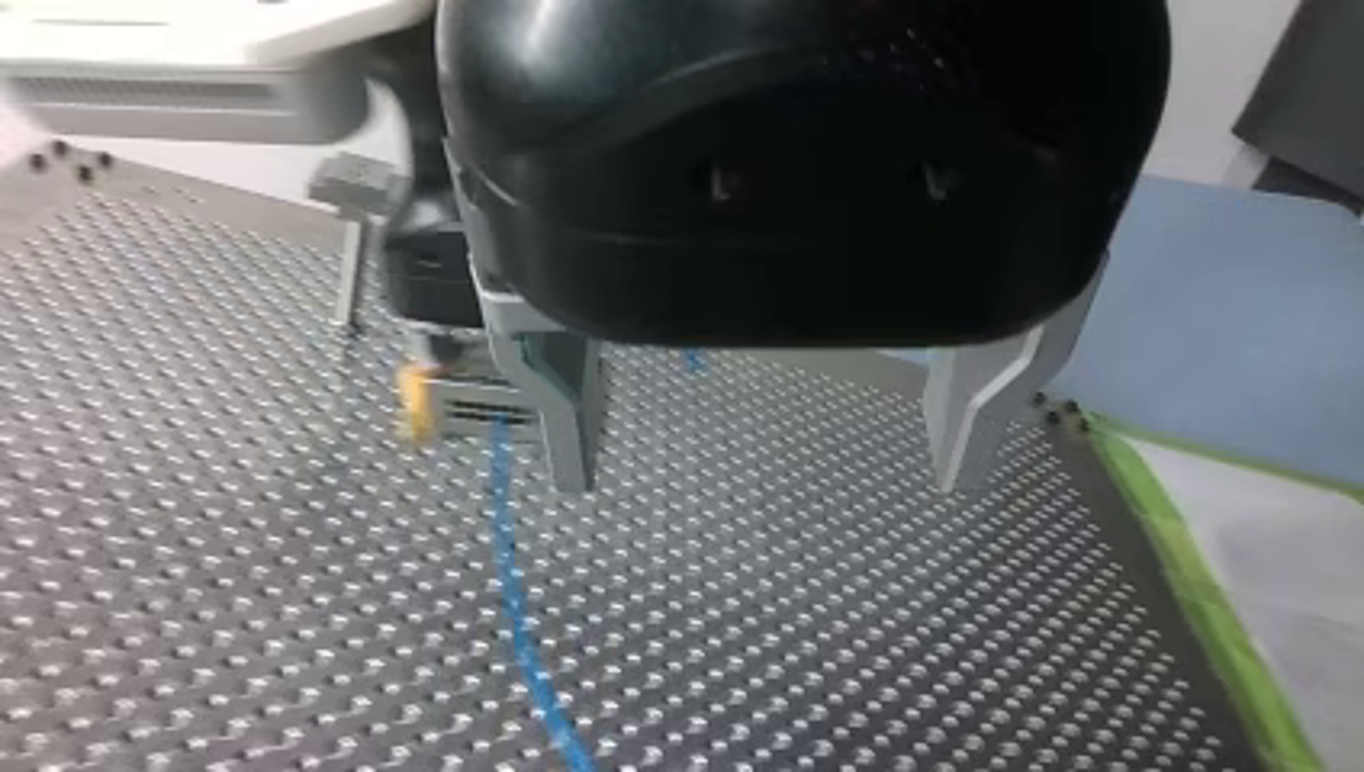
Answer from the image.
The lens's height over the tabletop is 33.2 cm.
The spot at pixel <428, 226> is 21.1 cm above the tabletop.
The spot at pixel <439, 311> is 18.5 cm above the tabletop.
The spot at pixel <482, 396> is 15.5 cm above the tabletop.
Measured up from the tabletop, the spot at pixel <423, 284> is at 19.2 cm.
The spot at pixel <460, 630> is 0.0 cm above the tabletop.
